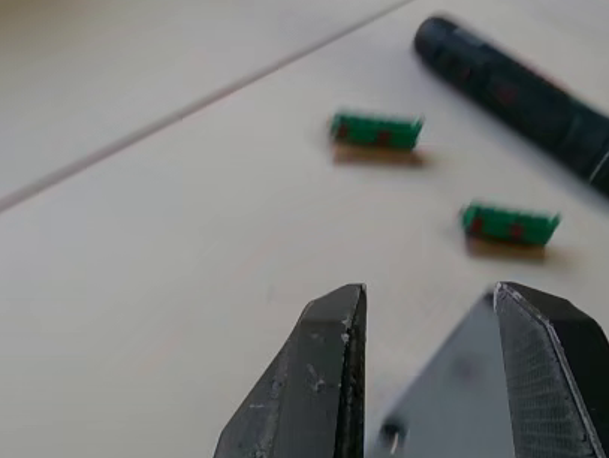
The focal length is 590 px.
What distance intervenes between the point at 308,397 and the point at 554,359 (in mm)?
30

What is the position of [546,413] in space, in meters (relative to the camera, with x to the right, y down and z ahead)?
(0.030, 0.023, 0.070)

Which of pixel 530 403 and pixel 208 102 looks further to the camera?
pixel 208 102

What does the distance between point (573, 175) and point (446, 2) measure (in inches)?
6.58

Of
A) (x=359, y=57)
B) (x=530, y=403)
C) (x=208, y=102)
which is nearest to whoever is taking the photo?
(x=530, y=403)

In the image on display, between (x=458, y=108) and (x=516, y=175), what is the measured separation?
0.06 metres

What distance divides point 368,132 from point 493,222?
0.264 ft

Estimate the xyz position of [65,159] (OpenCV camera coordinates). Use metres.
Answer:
(-0.101, -0.029, 0.266)

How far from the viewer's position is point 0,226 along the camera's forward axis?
0.23 m

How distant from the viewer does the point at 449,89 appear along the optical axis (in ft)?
1.23

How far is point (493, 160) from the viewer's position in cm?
33.4

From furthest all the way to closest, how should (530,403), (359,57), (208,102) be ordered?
(359,57) → (208,102) → (530,403)

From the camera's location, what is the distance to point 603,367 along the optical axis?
2.59 inches

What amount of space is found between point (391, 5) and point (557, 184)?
175 mm

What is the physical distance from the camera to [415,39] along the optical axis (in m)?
0.38

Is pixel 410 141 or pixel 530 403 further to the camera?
pixel 410 141

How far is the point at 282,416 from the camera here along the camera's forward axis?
6.5 centimetres

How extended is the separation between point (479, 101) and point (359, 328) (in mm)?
309

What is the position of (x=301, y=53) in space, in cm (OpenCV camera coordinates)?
(-0.1, -10.5, 36.0)

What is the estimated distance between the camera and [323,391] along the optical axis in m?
0.07

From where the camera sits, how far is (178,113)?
0.30m

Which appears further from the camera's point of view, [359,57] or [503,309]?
[359,57]

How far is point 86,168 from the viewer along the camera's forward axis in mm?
265
